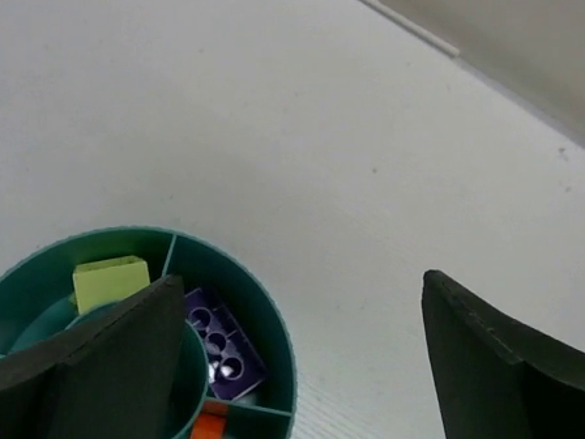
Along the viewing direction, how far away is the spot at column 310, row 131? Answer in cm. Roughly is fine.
About 43 centimeters
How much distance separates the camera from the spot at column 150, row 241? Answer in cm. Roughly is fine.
About 26 centimeters
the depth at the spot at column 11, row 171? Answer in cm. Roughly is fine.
About 35 centimeters
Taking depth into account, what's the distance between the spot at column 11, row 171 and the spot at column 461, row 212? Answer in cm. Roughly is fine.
About 34 centimeters
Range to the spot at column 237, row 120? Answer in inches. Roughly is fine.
About 16 inches
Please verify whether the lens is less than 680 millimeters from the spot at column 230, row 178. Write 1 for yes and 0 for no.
1
